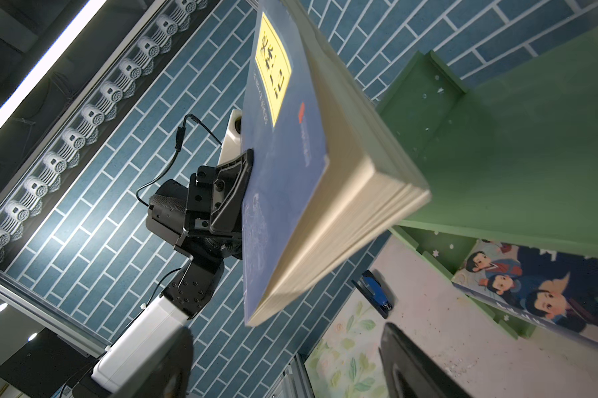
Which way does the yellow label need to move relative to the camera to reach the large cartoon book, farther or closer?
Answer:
farther
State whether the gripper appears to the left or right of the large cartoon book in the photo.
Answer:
left
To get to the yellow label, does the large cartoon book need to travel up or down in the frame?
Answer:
up
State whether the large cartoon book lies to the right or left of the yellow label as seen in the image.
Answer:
right
